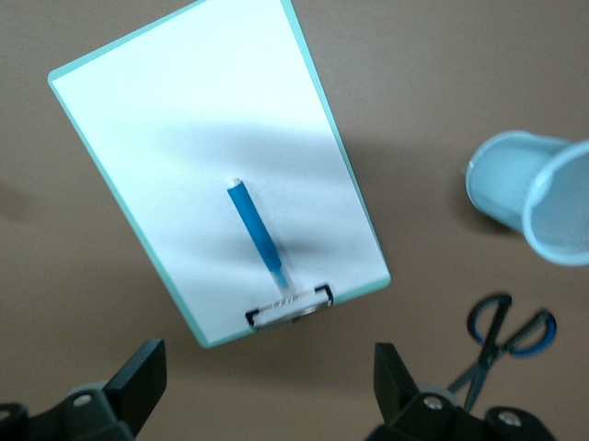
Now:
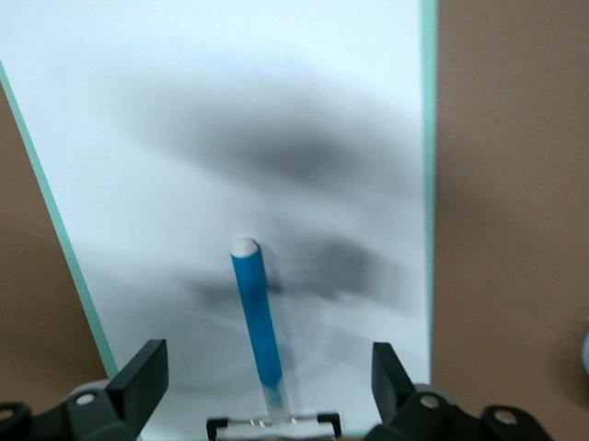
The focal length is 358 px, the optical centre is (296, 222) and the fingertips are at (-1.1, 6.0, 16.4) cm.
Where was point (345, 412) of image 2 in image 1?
[333, 281]
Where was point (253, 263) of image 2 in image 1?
[239, 189]
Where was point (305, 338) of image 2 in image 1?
[289, 234]
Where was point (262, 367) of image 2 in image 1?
[266, 258]
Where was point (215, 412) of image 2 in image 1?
[249, 306]
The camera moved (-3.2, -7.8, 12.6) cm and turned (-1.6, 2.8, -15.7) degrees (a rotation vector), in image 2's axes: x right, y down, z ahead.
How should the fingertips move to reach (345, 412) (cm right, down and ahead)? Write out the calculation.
Same point in image 1: (333, 281)
Lens distortion: small
Without the rotation = (333, 281) rotated by (1.6, -2.8, 15.7) degrees = (300, 276)
Disparity in y = 276 - 412 = -136 px
Pixels from centre = 276 - 222 = 54 px
Depth = (focal length * move down - pixels from centre * move ahead) / disparity = (358 * (-7.8) - 54 * 12.6) / (-136) = (-2792.4 - 680.4) / (-136) = -3472.8 / (-136) = 25.5 cm
Right of the camera: about 3.5 cm
Down from the camera: about 13.8 cm
Offset = (right, down, depth) - fingertips = (3.5, 13.8, 25.5) - (-1.1, 6.0, 16.4) = (4.6, 7.8, 9.1) cm
Between the fingers? no
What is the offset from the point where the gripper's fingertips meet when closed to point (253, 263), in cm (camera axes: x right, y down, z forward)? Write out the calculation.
Same point in image 1: (239, 189)
Lens distortion: small
Without the rotation = (239, 189) rotated by (1.6, -2.8, 15.7) degrees = (233, 162)
Disparity in y = 162 - 263 = -101 px
Pixels from centre = 162 - 222 = -60 px
Depth = (focal length * move down - pixels from centre * move ahead) / disparity = (358 * (-7.8) - (-60) * 12.6) / (-101) = (-2792.4 - (-756)) / (-101) = -2036.4 / (-101) = 20.2 cm
Right of the camera = (x - centre x) * depth / focal length = (253 - 296) * 20.2 / 358 = -2.4 cm
Down from the camera = (y - centre y) * depth / focal length = (263 - 222) * 20.2 / 358 = 2.3 cm
Offset = (right, down, depth) - fingertips = (-2.4, 2.3, 20.2) - (-1.1, 6.0, 16.4) = (-1.3, -3.7, 3.8) cm
Between the fingers? no
